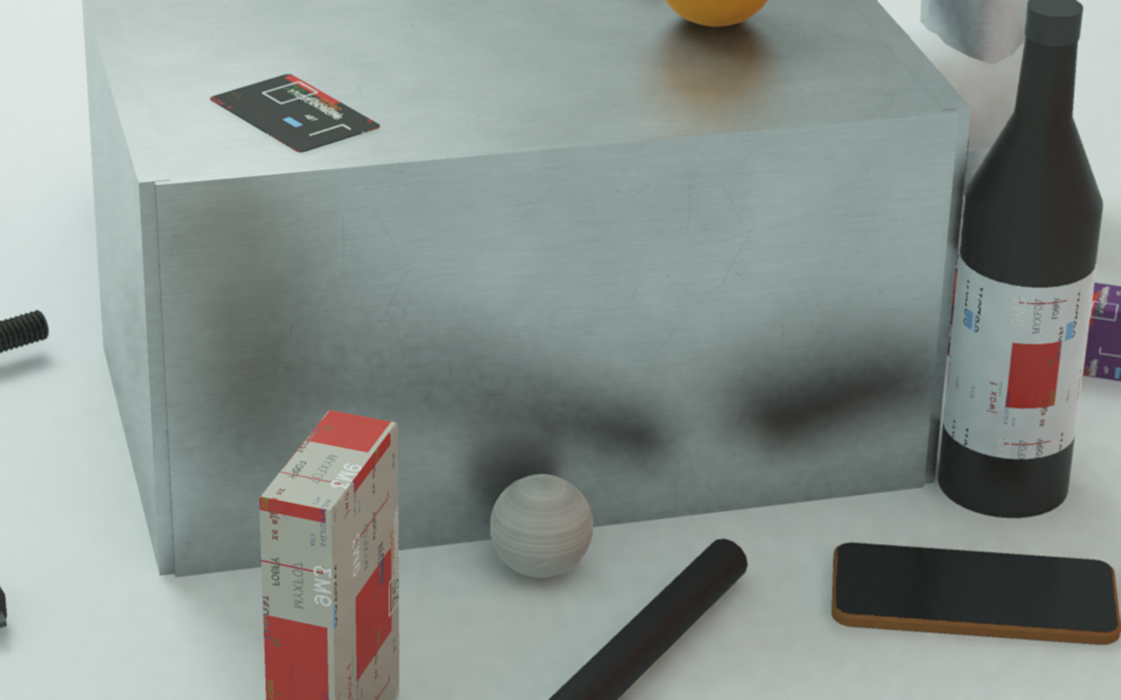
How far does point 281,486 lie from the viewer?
1426mm

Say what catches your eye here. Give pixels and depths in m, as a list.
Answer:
- box (333, 565): 1.424 m
- phone (975, 593): 1.640 m

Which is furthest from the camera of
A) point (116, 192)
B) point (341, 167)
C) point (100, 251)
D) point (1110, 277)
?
point (1110, 277)

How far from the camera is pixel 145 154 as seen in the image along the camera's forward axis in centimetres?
156.4

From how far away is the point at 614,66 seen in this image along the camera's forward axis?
1.675 m

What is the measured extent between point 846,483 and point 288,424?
1.093ft

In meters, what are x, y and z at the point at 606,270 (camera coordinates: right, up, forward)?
(0.025, 0.043, 1.626)

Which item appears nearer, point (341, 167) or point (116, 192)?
point (341, 167)

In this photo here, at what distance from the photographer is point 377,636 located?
1.509 meters

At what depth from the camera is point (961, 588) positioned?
1.645 meters

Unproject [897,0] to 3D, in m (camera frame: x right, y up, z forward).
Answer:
(0.267, 0.278, 2.388)

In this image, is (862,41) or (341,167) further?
(862,41)

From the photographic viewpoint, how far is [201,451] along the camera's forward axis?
161.8cm

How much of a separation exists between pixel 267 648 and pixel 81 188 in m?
0.685

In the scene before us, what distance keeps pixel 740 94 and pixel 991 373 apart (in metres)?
0.212

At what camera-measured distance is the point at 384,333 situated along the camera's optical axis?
1610 mm

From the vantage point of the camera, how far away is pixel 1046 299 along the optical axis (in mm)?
1654

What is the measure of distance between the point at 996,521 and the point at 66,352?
0.583m
